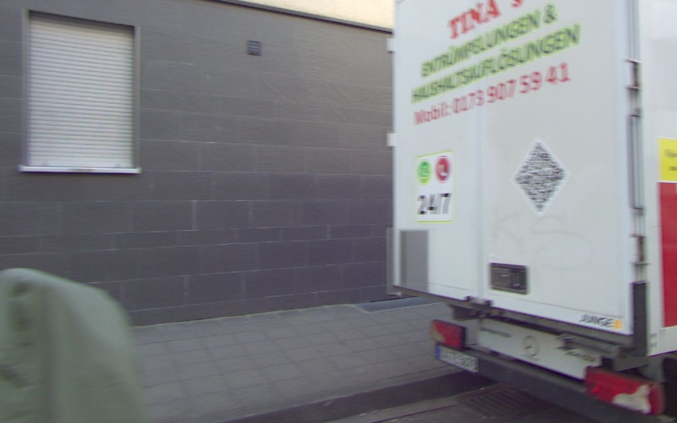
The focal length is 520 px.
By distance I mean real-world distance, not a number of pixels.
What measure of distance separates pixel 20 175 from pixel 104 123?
0.84 metres

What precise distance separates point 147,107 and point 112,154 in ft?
1.82

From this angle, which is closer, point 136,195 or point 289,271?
point 136,195

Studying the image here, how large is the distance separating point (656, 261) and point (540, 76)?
1.06 metres

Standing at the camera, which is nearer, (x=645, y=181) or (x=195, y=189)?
(x=645, y=181)

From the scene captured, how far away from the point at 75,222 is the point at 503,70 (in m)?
4.15

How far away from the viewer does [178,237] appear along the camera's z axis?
550 centimetres

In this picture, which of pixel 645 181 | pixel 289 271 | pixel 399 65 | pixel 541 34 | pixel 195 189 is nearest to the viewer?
pixel 645 181

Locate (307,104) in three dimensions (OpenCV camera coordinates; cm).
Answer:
(-35, -120, 604)

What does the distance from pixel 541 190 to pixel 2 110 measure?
464 cm

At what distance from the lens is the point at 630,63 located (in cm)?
215

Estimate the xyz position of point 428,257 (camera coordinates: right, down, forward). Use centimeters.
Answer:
(63, 31, 353)

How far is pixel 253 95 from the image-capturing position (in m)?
5.75

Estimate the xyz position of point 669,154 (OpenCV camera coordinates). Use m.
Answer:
(1.54, -0.25, 2.26)

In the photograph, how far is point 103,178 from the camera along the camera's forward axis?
517 centimetres

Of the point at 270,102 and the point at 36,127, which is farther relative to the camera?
the point at 270,102

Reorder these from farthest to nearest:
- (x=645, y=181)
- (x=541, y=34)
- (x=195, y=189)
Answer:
(x=195, y=189), (x=541, y=34), (x=645, y=181)

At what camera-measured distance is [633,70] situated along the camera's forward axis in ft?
7.14

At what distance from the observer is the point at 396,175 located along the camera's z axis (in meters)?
3.95

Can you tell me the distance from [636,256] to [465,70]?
1585 millimetres

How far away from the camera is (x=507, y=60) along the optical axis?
286 centimetres

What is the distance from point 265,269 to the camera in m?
5.92

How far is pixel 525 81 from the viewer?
2.70 m
